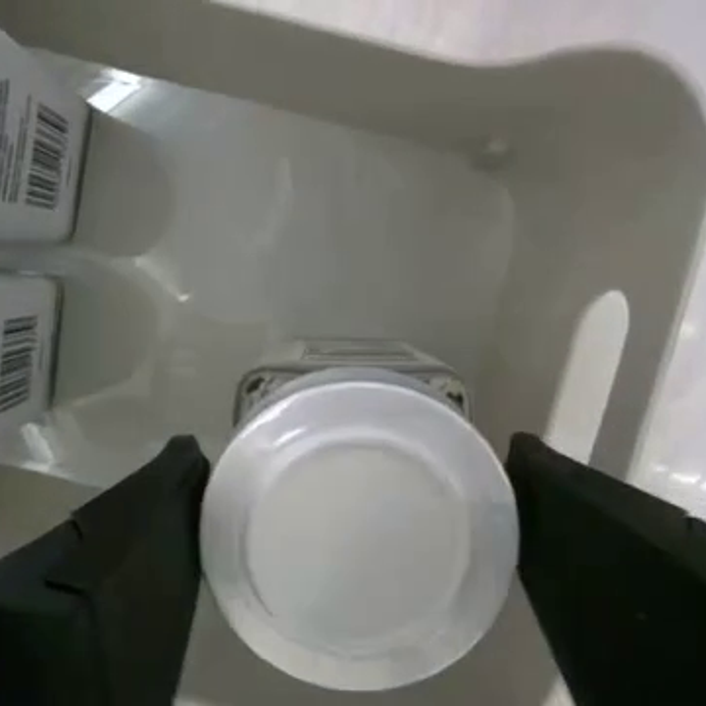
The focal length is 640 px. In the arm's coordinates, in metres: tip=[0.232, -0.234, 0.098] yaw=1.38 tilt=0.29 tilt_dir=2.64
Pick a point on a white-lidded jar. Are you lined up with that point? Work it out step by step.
White-lidded jar: at (359, 526)
Spot straight below the gripper: (352, 469)
Error right in the picture ≈ -0.003 m
Error up in the picture ≈ -0.003 m
Picture right, in the arm's axes = (cos(yaw), sin(yaw)) = (cos(1.38), sin(1.38)) = (0.190, 0.982)
Picture up, in the arm's axes = (-sin(yaw), cos(yaw)) = (-0.982, 0.190)
Move = error right * picture right + error up * picture up = -0.003 * (0.190, 0.982) + (-0.003) * (-0.982, 0.190) = (0.002, -0.004) m
New position = tip + move = (0.232, -0.234) + (0.002, -0.004) = (0.234, -0.238) m
Distance to move = sqrt(0.002^2 + (-0.004)^2) = 0.004 m
Lined up (within 0.02 m)? 0.004 < 0.02, so yes
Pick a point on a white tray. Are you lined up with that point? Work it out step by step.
White tray: at (603, 216)
Spot straight below the gripper: (352, 469)
Error right in the picture ≈ 0.064 m
Error up in the picture ≈ 0.049 m
Picture right, in the arm's axes = (cos(yaw), sin(yaw)) = (cos(1.38), sin(1.38)) = (0.190, 0.982)
Picture up, in the arm's axes = (-sin(yaw), cos(yaw)) = (-0.982, 0.190)
Move = error right * picture right + error up * picture up = 0.064 * (0.190, 0.982) + 0.049 * (-0.982, 0.190) = (-0.036, 0.072) m
New position = tip + move = (0.232, -0.234) + (-0.036, 0.072) = (0.196, -0.162) m
Distance to move = sqrt((-0.036)^2 + 0.072^2) = 0.080 m
Lined up (within 0.02 m)? 0.080 >= 0.02, so no
